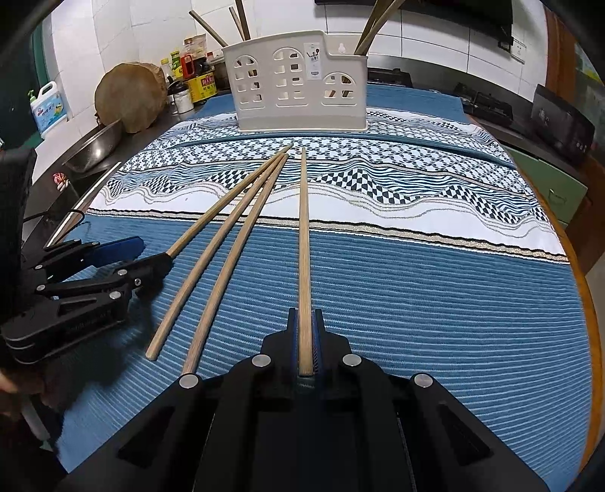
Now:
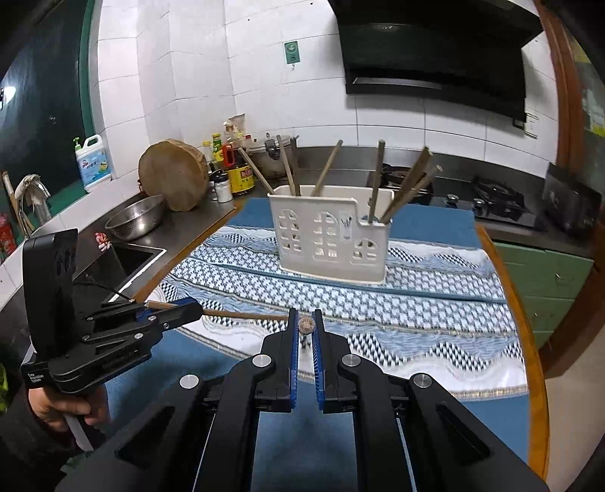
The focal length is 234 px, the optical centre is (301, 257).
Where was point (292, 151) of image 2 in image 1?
hidden
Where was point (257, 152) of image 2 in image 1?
[218, 63]
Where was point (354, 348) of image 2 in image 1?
[337, 185]
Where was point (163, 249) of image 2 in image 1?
[118, 161]
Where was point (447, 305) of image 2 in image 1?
[449, 155]
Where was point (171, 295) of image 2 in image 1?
[116, 188]
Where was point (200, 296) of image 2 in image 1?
[147, 177]
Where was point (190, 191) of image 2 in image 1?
[148, 105]
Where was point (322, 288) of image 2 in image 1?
[289, 139]
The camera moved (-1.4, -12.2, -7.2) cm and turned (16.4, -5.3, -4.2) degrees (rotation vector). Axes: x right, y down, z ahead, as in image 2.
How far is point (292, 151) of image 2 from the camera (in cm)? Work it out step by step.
Same point in image 1: hidden, so can't triangulate
Depth ≈ 102.5 cm
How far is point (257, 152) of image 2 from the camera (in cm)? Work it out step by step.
Same point in image 1: (218, 63)
Lens distortion: too large to triangulate
Depth ≈ 95.2 cm
